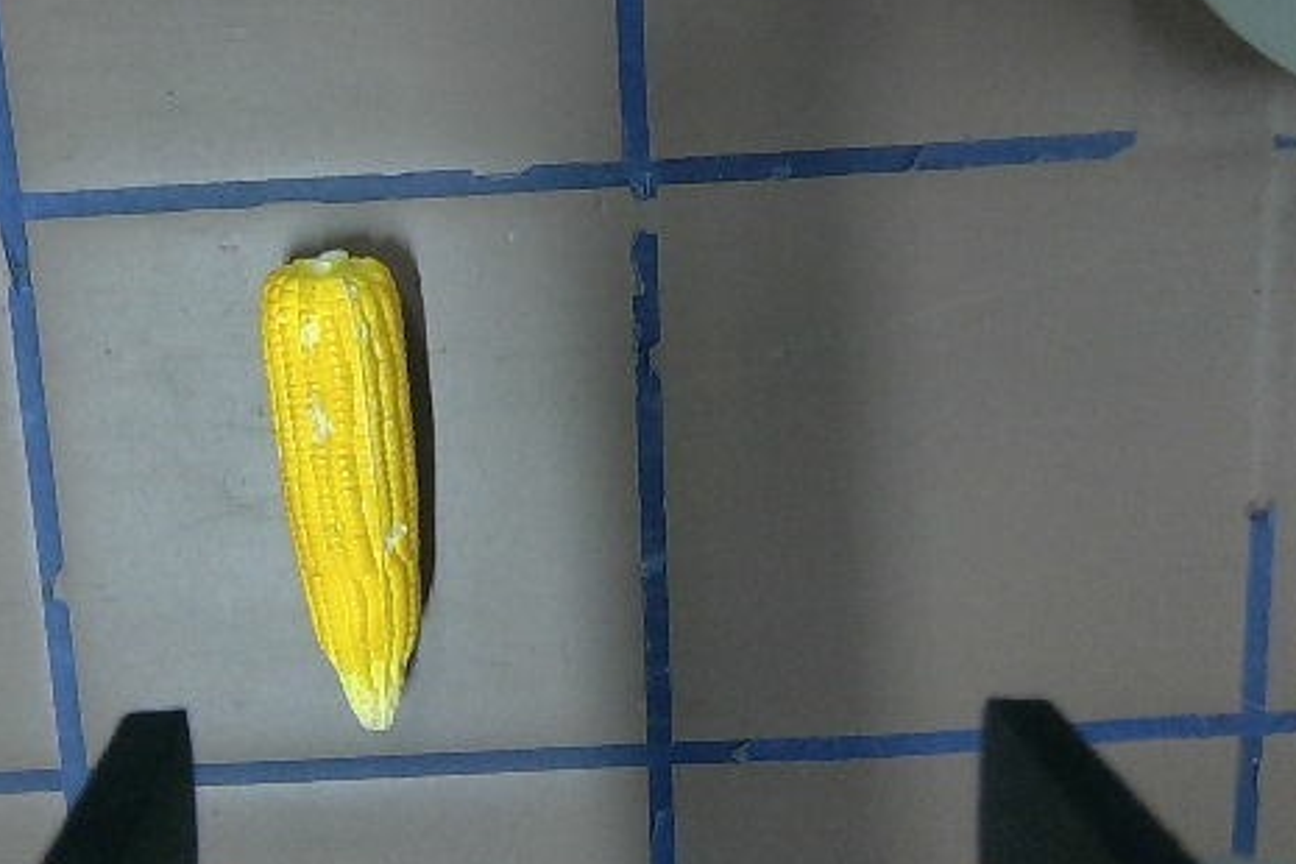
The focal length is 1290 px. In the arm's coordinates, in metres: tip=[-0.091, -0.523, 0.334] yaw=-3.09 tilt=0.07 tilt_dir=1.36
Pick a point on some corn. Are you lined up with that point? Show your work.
Corn: at (335, 344)
Where the gripper would land: (522, 273)
Error right in the picture ≈ -0.066 m
Error up in the picture ≈ -0.016 m
Picture right, in the arm's axes = (cos(yaw), sin(yaw)) = (cos(-3.09), sin(-3.09)) = (-0.999, -0.052)
Picture up, in the arm's axes = (-sin(yaw), cos(yaw)) = (0.052, -0.999)
Move = error right × picture right + error up × picture up = -0.066 × (-0.999, -0.052) + (-0.016) × (0.052, -0.999) = (0.065, 0.019) m
Target = tip + move = (-0.091, -0.523) + (0.065, 0.019) = (-0.026, -0.504) m
Length of the move = √(0.065² + 0.019²) = 0.068 m
Lined up (within 0.02 m)? 0.068 ≥ 0.02, so no
